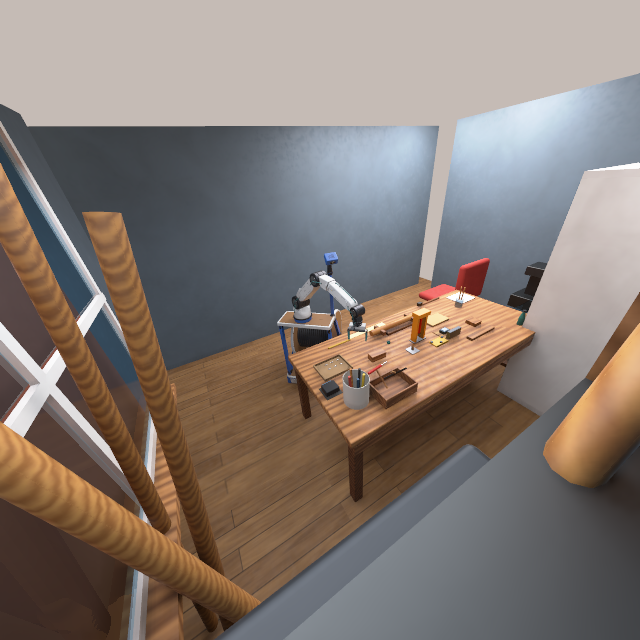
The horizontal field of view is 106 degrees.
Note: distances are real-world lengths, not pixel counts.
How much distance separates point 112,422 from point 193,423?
1.898 m

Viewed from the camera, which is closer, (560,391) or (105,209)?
(560,391)

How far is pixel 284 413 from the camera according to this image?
239.5 cm

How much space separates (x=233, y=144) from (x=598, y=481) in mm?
3204

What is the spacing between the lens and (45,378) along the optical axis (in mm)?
679

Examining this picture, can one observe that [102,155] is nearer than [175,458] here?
No

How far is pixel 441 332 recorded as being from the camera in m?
2.035

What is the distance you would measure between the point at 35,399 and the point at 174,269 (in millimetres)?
2385

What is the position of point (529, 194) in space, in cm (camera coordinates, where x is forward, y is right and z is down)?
(282.3, 244.9, -146.7)

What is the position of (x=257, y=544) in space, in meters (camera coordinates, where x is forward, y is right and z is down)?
(1.541, -0.399, 1.432)

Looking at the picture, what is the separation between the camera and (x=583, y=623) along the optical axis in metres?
0.075

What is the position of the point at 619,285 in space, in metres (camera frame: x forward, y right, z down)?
(1.500, 1.860, -0.214)

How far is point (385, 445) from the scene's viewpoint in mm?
2030

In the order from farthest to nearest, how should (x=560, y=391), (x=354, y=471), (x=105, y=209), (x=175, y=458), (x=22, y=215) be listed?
1. (x=105, y=209)
2. (x=560, y=391)
3. (x=354, y=471)
4. (x=175, y=458)
5. (x=22, y=215)

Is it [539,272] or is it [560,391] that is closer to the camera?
[560,391]

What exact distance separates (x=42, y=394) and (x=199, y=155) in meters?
2.573

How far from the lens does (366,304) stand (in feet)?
13.948

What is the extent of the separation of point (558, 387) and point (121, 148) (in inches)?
165.87

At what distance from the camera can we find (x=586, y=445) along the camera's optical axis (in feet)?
0.348

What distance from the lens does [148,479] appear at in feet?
2.807

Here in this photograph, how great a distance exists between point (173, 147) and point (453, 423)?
3628 millimetres

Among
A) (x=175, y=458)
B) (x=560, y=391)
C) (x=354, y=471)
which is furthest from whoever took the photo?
(x=560, y=391)

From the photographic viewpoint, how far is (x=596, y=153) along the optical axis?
230.1 cm
